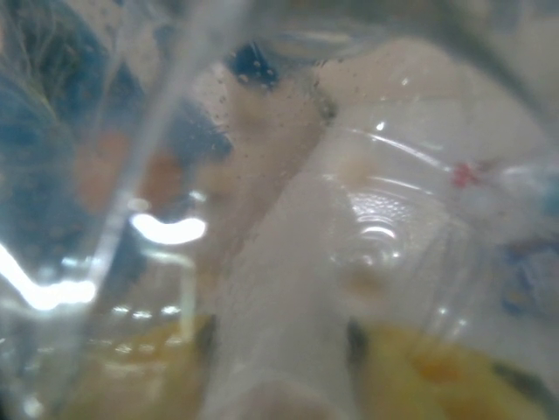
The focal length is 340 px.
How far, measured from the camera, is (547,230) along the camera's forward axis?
334 millimetres

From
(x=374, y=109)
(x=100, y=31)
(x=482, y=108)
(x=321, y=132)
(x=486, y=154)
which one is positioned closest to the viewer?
(x=486, y=154)

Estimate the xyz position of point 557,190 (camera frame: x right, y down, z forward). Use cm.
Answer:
(26.9, -1.9, 32.6)

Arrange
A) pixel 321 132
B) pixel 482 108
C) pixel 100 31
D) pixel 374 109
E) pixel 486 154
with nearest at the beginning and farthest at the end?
pixel 486 154 → pixel 482 108 → pixel 100 31 → pixel 374 109 → pixel 321 132

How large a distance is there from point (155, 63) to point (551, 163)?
0.623 meters

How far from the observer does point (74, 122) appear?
586 millimetres

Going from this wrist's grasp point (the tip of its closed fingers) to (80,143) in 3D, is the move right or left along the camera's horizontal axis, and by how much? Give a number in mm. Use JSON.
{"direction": "left", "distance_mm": 346}

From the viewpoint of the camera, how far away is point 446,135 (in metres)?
0.523

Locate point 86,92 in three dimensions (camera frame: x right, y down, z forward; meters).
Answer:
(-0.329, -0.203, 0.586)

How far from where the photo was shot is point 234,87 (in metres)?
0.726

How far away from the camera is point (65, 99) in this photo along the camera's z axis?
571mm

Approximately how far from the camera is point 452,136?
51.2 cm

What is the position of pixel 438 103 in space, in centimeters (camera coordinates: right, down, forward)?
(27.2, -18.0, 57.9)

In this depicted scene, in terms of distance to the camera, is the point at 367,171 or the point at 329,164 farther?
the point at 329,164

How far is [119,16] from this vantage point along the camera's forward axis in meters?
0.591

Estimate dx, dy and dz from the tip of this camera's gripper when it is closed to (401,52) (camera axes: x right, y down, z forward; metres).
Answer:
(0.209, -0.300, 0.486)

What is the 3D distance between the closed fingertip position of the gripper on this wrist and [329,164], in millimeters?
607

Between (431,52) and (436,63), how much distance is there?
21 mm

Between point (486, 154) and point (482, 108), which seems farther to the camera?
point (482, 108)

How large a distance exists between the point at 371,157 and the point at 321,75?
258mm

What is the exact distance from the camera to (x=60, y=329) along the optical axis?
602 mm

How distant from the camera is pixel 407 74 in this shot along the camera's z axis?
1.991 ft

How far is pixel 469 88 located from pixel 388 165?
17.7 cm

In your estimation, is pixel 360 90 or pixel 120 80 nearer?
pixel 120 80

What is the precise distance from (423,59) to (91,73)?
1.840 feet

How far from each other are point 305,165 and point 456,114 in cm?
30.3
